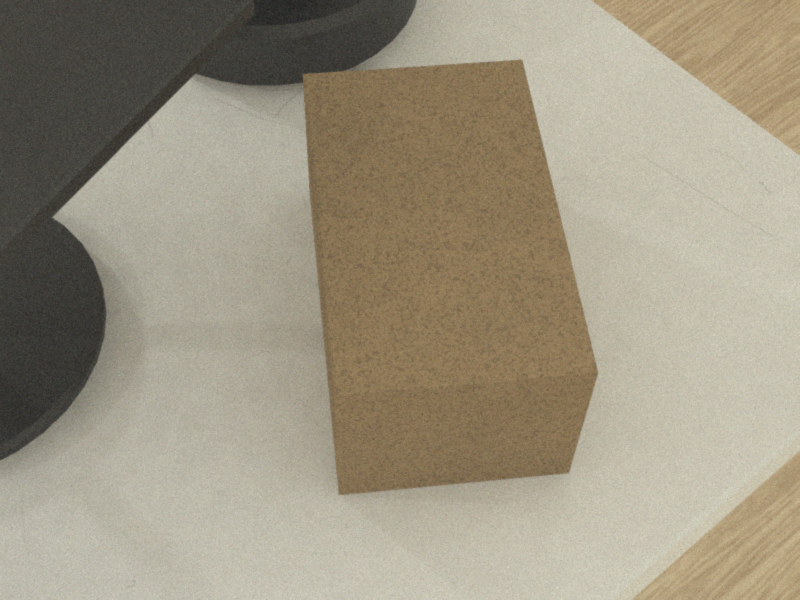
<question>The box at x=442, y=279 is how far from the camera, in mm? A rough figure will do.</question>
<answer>402</answer>
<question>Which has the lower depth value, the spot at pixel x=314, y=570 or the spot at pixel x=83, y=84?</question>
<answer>spot at pixel x=83, y=84</answer>
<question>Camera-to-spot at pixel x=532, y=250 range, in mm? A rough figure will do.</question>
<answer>409</answer>
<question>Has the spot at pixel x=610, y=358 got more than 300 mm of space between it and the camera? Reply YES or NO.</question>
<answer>YES</answer>
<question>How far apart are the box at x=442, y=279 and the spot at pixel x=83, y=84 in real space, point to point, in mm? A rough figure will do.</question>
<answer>127</answer>
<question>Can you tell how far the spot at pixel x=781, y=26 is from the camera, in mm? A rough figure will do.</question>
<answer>1956</answer>
